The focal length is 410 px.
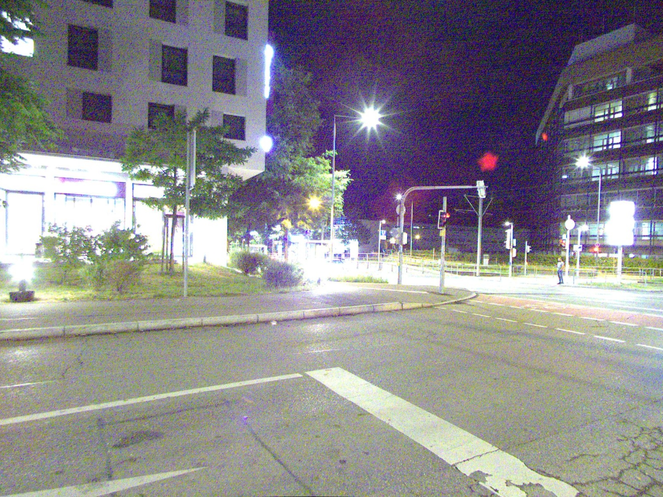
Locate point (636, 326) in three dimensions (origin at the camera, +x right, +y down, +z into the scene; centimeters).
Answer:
(632, 157, 880)

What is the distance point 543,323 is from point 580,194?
5874cm

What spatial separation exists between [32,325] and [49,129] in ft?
14.4

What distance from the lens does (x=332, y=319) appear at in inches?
324

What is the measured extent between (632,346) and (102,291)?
404 inches

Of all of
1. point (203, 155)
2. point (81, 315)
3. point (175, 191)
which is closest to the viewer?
point (81, 315)

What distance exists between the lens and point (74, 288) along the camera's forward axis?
30.1 ft

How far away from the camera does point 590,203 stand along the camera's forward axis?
186 feet

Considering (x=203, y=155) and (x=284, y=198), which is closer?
(x=203, y=155)

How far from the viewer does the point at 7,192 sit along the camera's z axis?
17.0 meters

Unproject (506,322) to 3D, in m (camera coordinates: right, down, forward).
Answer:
(3.69, 1.50, 8.80)

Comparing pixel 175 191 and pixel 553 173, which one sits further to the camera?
pixel 553 173

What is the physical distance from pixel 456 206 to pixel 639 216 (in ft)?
100

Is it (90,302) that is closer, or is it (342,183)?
(90,302)

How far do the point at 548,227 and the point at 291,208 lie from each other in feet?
174

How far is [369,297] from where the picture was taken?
10589mm

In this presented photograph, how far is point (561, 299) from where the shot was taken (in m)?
13.8

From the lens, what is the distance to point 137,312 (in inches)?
283

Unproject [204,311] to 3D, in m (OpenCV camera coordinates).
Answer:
(-2.44, 1.16, 7.75)

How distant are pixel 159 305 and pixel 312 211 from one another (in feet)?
76.4

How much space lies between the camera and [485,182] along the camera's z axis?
25577 millimetres

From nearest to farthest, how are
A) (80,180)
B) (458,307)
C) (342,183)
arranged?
(458,307), (80,180), (342,183)

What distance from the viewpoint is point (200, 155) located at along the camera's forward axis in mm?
14160
